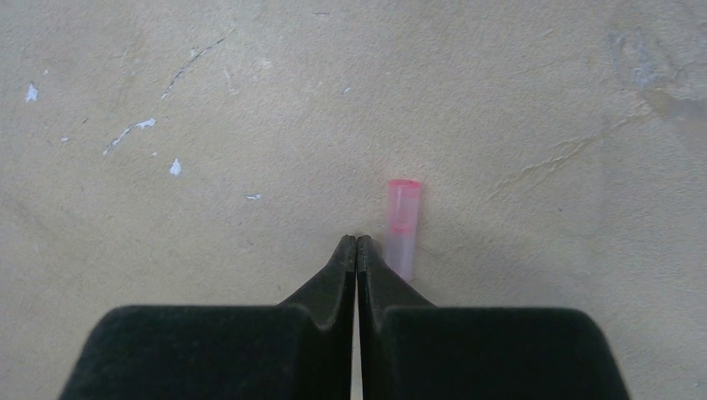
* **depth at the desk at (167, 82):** 147 millimeters
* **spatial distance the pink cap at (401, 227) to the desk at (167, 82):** 113 millimeters
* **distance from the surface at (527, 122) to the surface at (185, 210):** 146 millimeters
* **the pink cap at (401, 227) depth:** 148 millimeters
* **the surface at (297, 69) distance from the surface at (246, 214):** 64 millimeters
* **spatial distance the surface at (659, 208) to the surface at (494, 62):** 84 millimeters
